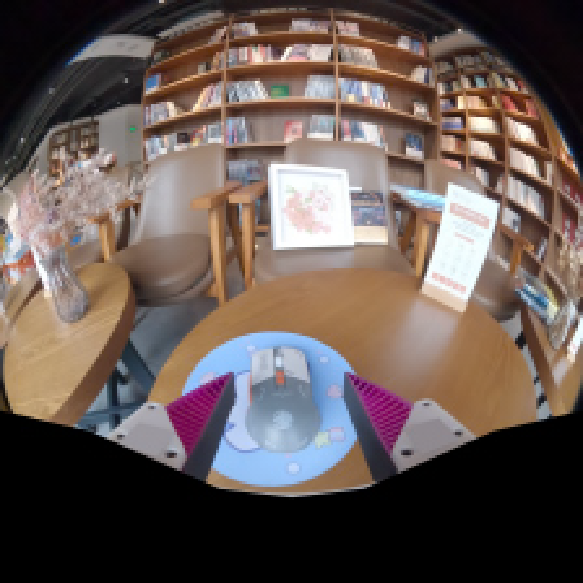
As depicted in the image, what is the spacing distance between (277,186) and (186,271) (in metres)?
0.399

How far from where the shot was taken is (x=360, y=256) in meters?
0.711

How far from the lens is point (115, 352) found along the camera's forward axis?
0.279 m

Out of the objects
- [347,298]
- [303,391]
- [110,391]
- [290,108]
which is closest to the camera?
[303,391]

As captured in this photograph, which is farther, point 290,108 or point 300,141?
point 290,108

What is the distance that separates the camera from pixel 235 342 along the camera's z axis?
0.290 metres

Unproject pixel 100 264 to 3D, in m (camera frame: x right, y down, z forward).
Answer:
(-0.564, -0.077, 0.485)

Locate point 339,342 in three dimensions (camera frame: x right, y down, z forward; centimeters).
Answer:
(6.4, 6.9, 29.6)

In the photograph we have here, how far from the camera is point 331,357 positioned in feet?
0.895

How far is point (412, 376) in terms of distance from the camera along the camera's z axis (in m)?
0.243

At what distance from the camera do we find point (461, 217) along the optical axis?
289 millimetres

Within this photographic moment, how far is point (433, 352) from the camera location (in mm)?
271

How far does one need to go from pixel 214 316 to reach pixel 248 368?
114mm

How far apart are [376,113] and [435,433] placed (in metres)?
2.080

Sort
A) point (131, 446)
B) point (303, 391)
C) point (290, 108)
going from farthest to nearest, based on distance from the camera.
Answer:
1. point (290, 108)
2. point (303, 391)
3. point (131, 446)

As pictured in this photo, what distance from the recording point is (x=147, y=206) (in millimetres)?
873

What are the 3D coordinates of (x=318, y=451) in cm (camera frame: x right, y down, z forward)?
(2.6, 15.2, 17.4)

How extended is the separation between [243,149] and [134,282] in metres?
1.627

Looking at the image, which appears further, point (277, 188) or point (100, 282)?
point (277, 188)

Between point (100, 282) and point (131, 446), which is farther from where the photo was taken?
point (100, 282)

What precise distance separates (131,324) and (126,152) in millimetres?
6074

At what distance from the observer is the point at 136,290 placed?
58.3 centimetres

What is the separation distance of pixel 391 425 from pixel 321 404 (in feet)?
0.487
